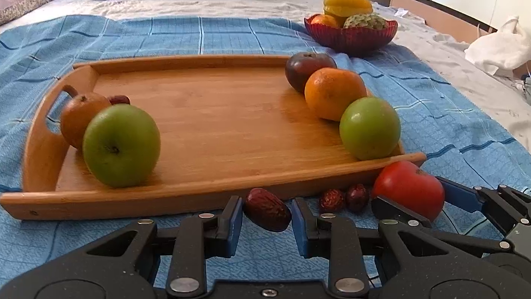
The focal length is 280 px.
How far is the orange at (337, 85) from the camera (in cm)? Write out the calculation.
Physical size ~ 6.0 cm
Edges: (311, 110), (353, 72)
Size in the image = sqrt((353 - 311)**2 + (110 - 72)**2) = 57 px
Depth = focal length * physical size / size in the image = 280 * 6.0 / 57 = 29.5 cm
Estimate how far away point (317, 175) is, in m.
0.206
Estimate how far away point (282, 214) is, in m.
0.148
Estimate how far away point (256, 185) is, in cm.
19.2
